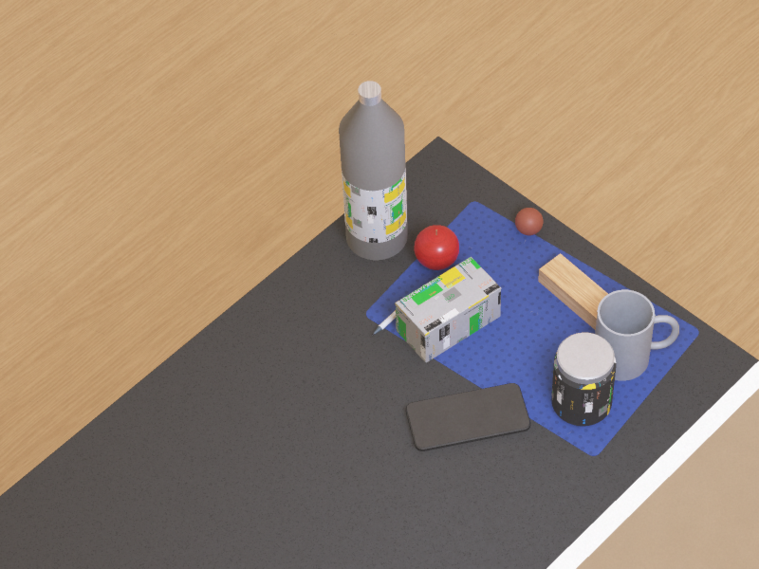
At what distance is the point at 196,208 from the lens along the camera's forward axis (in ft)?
13.34

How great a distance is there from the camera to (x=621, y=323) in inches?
111.14

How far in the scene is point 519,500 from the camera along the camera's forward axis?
269.9 cm

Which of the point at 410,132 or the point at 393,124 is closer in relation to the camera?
the point at 393,124

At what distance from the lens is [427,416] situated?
2770 mm

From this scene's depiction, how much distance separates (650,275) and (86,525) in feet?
5.13

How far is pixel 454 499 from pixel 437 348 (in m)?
0.23

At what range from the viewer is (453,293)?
9.240 feet

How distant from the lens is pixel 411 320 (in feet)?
9.16

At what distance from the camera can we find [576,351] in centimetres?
269.8

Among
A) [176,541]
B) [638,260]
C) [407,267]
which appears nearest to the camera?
[176,541]

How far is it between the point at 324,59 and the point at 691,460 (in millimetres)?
2361

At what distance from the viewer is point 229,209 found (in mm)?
4062

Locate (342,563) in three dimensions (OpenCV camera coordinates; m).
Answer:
(-0.048, 0.357, 2.651)

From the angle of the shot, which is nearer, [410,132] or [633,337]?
[633,337]

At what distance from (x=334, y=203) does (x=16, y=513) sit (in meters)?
1.48

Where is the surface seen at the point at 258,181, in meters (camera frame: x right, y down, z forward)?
(-0.239, -0.203, 4.102)
